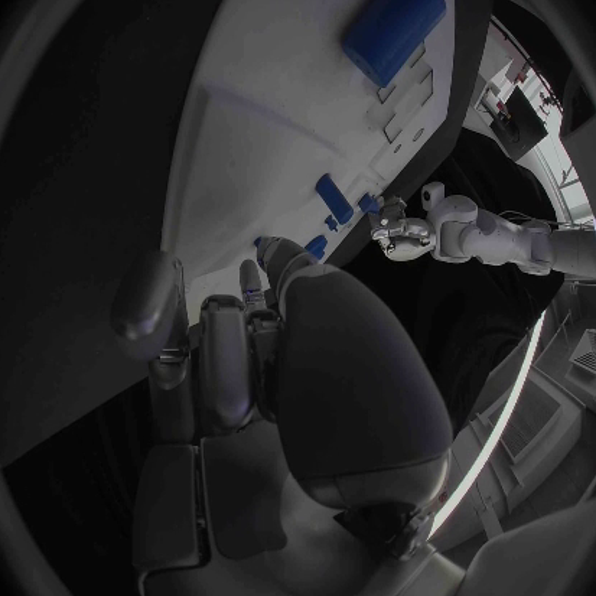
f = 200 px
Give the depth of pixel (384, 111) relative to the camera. 12.9 centimetres
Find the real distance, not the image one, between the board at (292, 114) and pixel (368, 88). 6.9 centimetres
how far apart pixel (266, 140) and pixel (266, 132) 0.5 centimetres
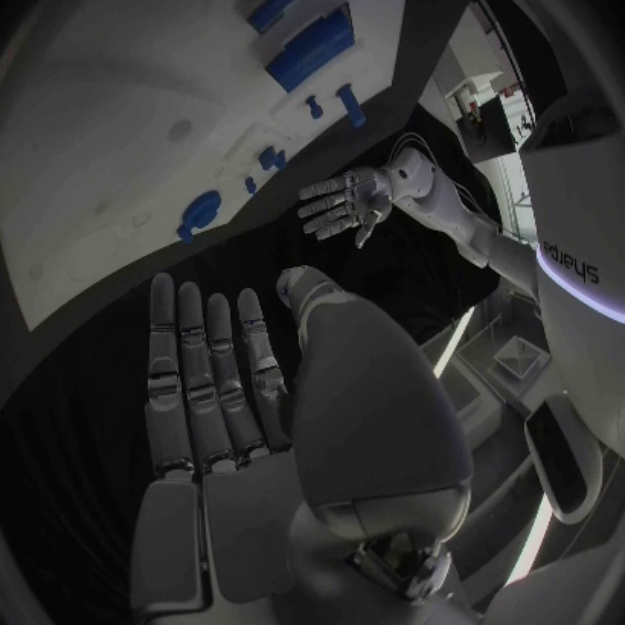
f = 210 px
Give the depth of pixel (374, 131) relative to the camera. 49.2 centimetres
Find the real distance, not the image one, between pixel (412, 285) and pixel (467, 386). 188.5 centimetres
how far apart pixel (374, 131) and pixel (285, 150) 35.8 centimetres
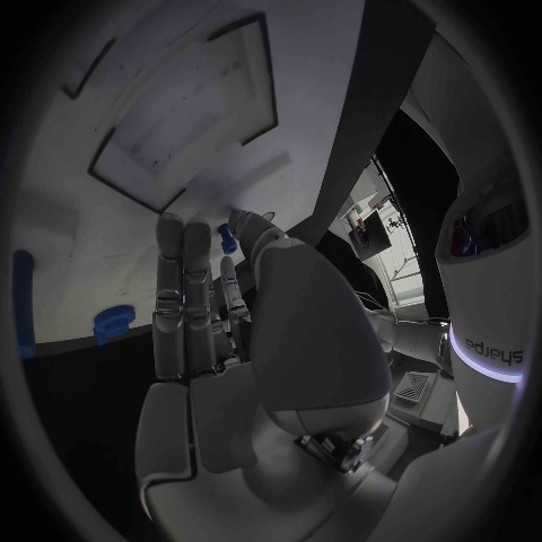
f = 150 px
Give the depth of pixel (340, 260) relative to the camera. 131.8 centimetres
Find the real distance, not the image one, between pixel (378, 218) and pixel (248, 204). 172.0 centimetres
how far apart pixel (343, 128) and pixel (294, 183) 6.4 centimetres
